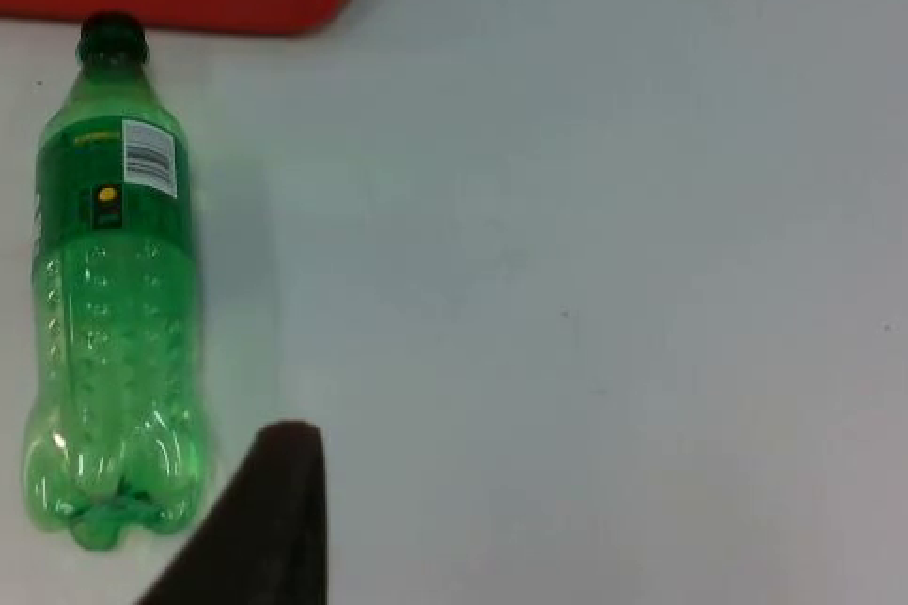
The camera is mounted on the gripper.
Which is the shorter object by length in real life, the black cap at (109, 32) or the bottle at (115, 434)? The black cap
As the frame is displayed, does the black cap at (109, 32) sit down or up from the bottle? Up
